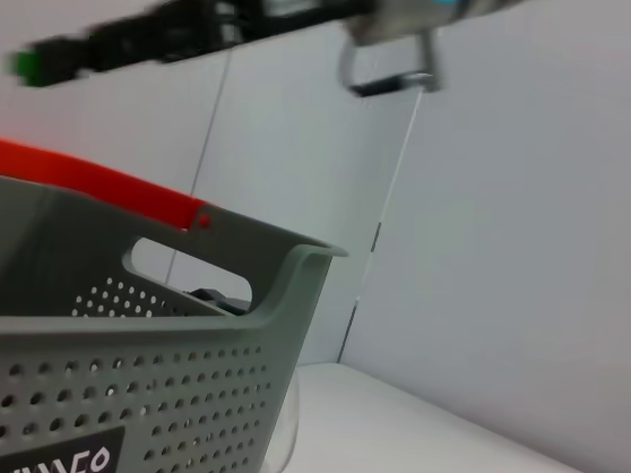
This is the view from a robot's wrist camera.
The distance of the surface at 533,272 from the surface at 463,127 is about 22 centimeters.
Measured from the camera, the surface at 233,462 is 34 centimeters away.
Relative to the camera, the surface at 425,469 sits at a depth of 67 centimeters.
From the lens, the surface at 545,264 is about 88 centimeters away.
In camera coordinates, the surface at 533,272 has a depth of 88 centimeters.
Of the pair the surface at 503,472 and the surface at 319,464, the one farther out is the surface at 503,472.
